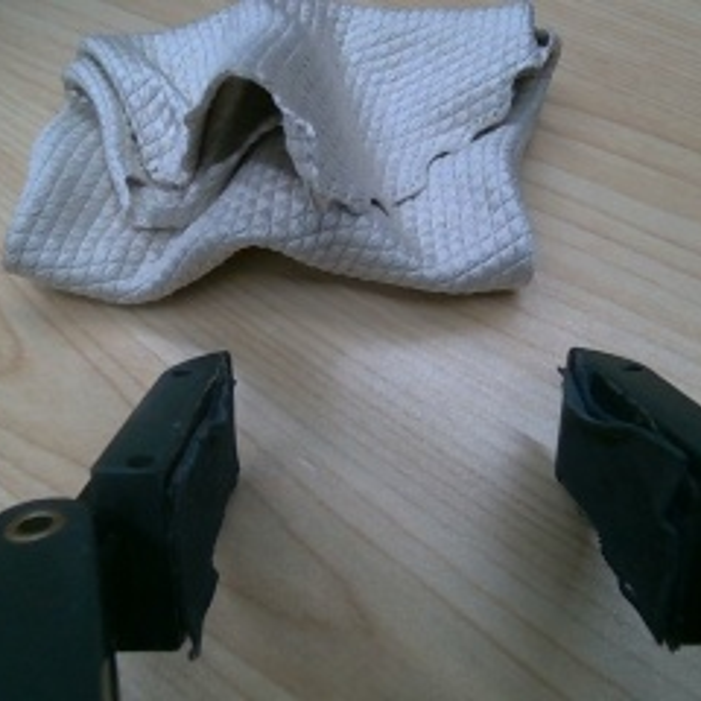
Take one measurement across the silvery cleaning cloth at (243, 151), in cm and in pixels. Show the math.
True size: about 9.6 cm
Opposite edges: (33, 151), (518, 151)
Size in pixels = 518 - 33 = 485 px
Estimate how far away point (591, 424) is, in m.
0.081
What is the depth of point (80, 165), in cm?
12.6
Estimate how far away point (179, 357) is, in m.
0.119
